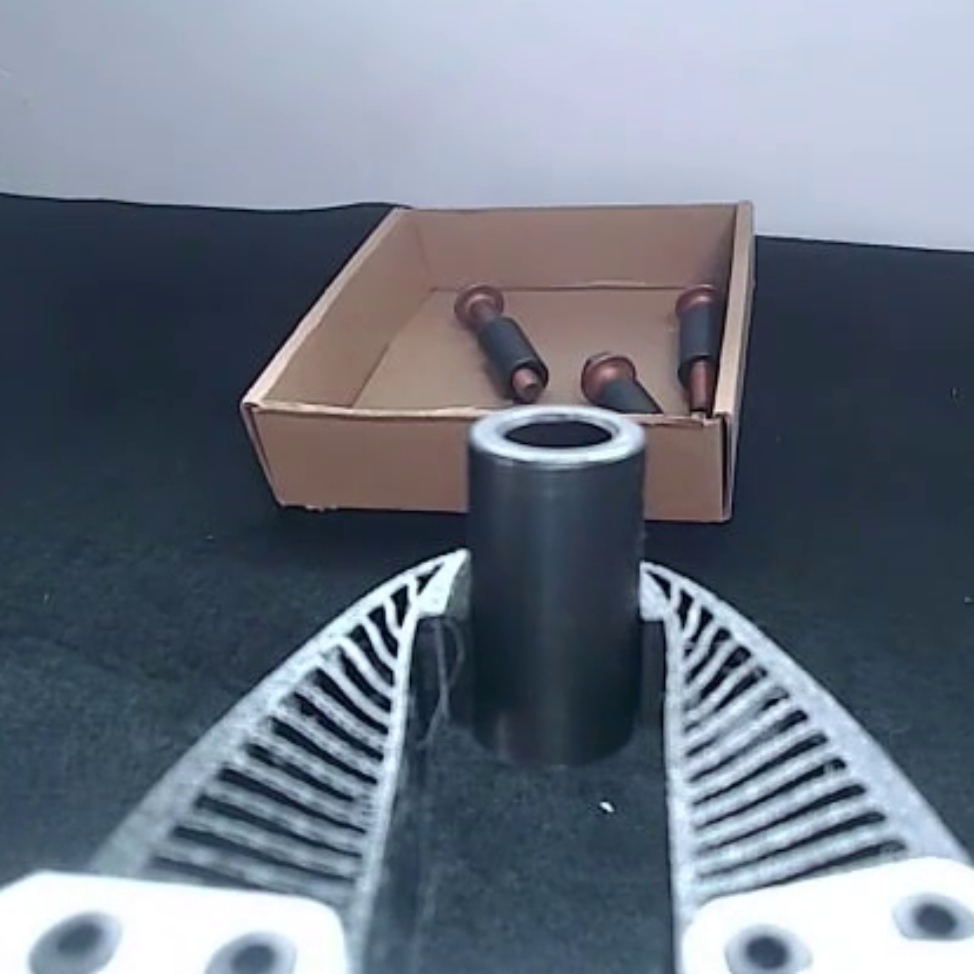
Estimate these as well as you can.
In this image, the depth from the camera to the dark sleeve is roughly 116 millimetres.
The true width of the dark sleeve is 19 millimetres.
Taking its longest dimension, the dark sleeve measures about 41 millimetres.
